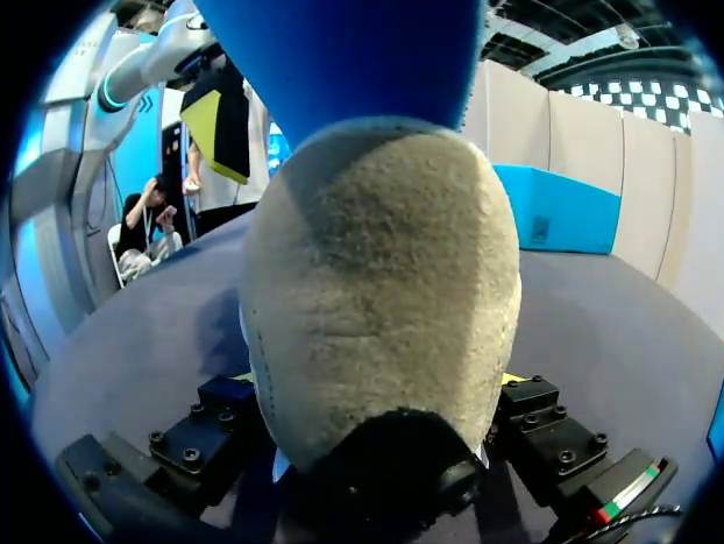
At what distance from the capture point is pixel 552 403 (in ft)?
0.183

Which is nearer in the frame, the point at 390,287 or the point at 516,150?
the point at 390,287

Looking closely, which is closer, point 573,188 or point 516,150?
point 573,188

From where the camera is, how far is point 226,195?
906 mm

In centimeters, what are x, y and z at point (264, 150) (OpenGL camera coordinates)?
(-45.7, 55.8, -97.3)

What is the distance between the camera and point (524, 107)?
4.430 ft

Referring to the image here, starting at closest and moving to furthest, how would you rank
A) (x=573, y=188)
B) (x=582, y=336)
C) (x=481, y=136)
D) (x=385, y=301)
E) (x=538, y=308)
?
(x=385, y=301)
(x=582, y=336)
(x=538, y=308)
(x=573, y=188)
(x=481, y=136)

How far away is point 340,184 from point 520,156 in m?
2.169

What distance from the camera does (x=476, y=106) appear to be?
1366 mm

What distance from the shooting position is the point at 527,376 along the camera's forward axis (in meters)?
0.121

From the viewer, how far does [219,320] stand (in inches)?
7.47

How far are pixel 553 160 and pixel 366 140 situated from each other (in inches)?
98.83

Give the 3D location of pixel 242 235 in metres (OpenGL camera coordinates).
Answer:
(-0.244, 0.074, -0.455)

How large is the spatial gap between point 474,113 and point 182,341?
1.992 metres

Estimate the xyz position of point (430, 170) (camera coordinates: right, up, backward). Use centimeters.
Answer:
(1.4, 2.1, -4.7)

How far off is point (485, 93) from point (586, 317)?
190.8cm

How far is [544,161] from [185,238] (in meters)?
3.676

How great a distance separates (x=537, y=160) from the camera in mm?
1558

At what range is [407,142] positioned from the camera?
0.155 feet

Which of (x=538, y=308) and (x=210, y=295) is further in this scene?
(x=210, y=295)

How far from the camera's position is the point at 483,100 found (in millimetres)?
1325

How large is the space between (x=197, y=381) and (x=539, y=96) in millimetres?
2610

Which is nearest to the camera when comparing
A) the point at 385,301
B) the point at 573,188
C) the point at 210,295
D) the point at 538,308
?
the point at 385,301
